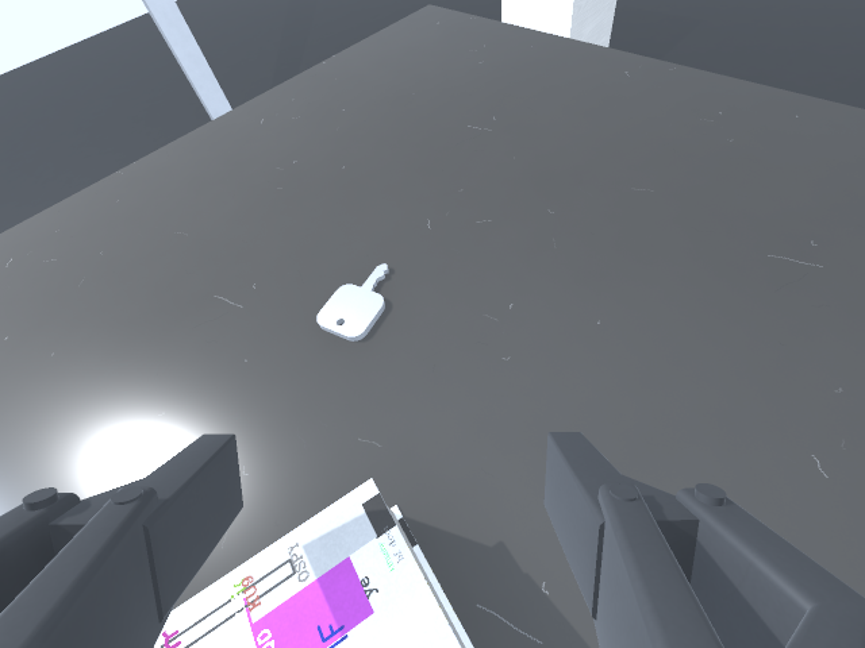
[INFO] side offset from the gripper to the key: left: 27 millimetres
[INFO] the key depth (from camera): 202 millimetres
[INFO] gripper-frame in-plane gripper move to the spot at (785, 375): right: 141 millimetres, up: 5 millimetres
[INFO] the key vertical alignment error from the gripper axis, hand camera: up: 22 millimetres
[INFO] camera-to-spot at (557, 91) distance: 293 millimetres
